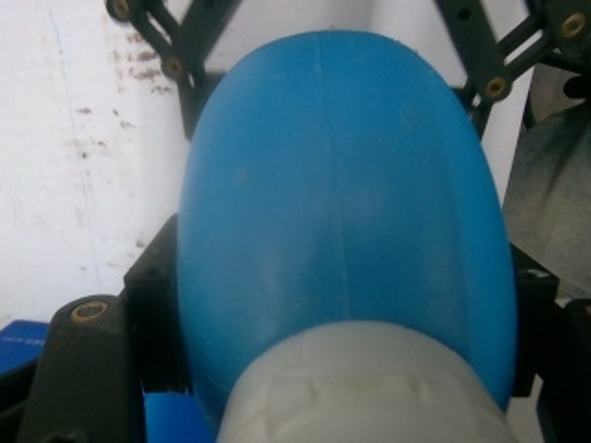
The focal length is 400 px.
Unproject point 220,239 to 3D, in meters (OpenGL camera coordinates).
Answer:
(-0.014, -0.003, -0.075)

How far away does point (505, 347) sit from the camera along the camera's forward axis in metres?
0.073

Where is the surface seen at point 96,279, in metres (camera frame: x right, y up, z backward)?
(-0.162, -0.047, -0.320)

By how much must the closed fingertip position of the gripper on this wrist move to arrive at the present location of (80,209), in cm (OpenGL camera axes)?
(-17.0, 1.7, -18.6)

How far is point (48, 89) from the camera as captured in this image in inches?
10.60

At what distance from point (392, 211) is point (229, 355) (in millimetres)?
38

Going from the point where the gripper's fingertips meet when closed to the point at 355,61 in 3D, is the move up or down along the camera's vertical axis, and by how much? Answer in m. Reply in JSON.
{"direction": "up", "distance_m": 0.040}

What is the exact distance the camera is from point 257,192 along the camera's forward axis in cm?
7.5

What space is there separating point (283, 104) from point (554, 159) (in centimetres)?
42.3

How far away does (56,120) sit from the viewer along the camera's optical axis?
0.908ft

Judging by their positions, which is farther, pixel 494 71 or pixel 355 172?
pixel 494 71

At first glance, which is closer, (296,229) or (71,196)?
(296,229)

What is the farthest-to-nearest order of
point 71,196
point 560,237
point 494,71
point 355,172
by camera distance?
point 560,237
point 71,196
point 494,71
point 355,172

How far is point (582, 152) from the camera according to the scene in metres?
0.398

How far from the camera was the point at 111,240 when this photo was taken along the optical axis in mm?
307

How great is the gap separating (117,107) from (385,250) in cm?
25.6

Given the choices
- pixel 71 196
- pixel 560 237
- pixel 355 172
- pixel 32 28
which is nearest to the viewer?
pixel 355 172

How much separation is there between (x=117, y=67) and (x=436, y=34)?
7.99 inches

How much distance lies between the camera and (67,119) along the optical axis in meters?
0.276

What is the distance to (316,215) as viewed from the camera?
0.072 m

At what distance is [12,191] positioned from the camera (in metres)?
0.299

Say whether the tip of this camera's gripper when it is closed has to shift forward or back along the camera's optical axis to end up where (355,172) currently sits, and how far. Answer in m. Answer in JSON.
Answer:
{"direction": "back", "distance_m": 0.040}

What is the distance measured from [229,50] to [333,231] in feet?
0.710

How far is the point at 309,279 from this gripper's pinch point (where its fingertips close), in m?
0.044

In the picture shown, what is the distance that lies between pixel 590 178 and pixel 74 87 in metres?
0.449

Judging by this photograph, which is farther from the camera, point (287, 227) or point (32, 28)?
point (32, 28)

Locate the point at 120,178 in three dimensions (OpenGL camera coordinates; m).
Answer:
(-0.127, 0.032, -0.288)
